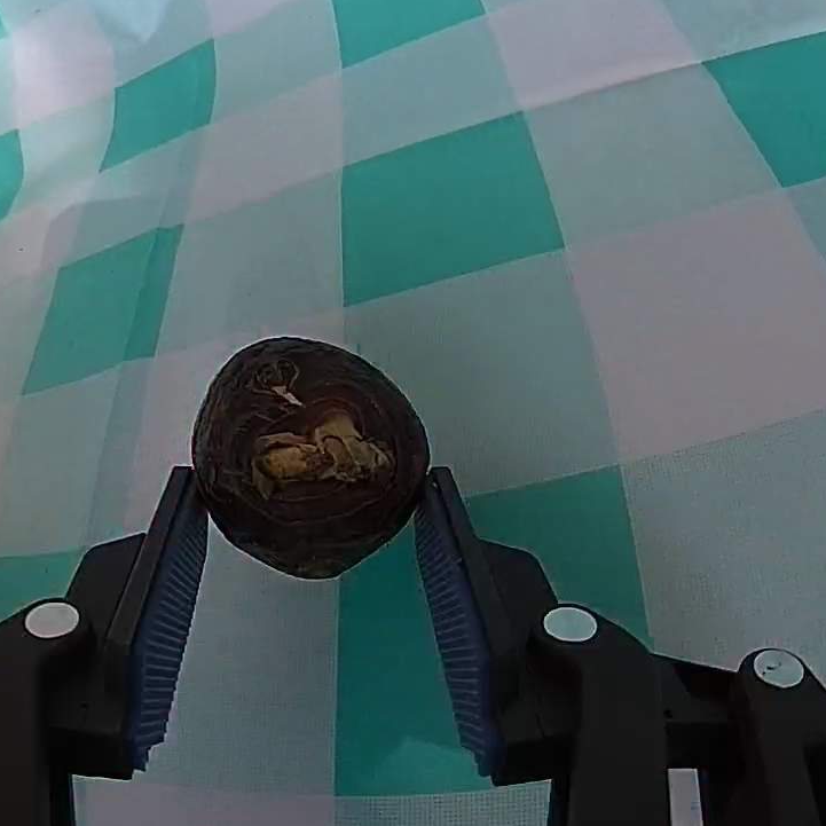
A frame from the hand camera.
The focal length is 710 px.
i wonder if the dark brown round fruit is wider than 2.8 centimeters Yes.
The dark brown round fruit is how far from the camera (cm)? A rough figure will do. 11 centimeters.
